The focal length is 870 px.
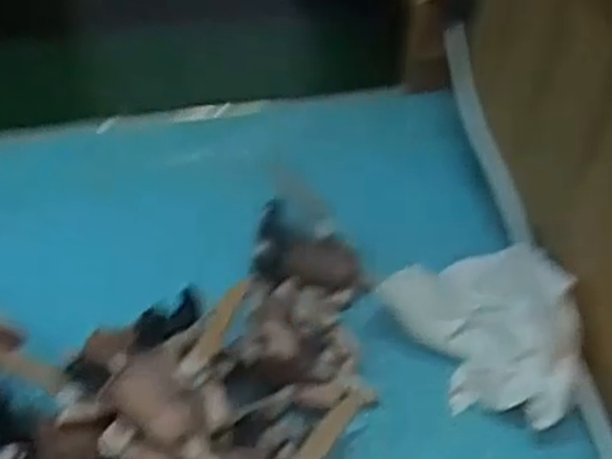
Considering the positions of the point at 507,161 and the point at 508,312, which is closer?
the point at 508,312

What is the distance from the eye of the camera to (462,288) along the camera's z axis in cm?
37.6

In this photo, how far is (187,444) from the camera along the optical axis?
28.6 centimetres

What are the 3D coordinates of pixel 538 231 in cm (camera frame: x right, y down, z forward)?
(10.2, 0.1, 38.1)

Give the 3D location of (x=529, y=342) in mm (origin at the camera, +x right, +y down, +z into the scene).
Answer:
(87, 44, 337)

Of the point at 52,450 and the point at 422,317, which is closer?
the point at 52,450

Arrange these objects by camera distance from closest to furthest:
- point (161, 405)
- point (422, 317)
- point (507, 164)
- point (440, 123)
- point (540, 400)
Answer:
point (161, 405) < point (540, 400) < point (422, 317) < point (507, 164) < point (440, 123)

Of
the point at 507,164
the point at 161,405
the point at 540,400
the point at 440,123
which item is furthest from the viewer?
the point at 440,123

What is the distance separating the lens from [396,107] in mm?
494

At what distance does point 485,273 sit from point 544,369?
56mm

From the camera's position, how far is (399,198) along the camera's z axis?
45.2 cm

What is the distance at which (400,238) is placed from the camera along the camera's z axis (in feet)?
1.432

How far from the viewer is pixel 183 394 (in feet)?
0.959

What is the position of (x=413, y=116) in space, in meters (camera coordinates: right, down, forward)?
(0.060, -0.063, 0.486)

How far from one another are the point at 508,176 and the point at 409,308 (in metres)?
0.085

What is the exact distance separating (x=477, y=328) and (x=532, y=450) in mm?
54

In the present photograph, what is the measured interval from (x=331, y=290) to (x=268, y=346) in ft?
0.178

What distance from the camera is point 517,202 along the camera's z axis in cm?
39.8

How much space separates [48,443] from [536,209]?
0.223 m

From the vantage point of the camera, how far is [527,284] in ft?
1.139

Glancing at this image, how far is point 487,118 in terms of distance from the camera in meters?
0.420

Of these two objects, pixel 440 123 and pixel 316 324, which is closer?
pixel 316 324
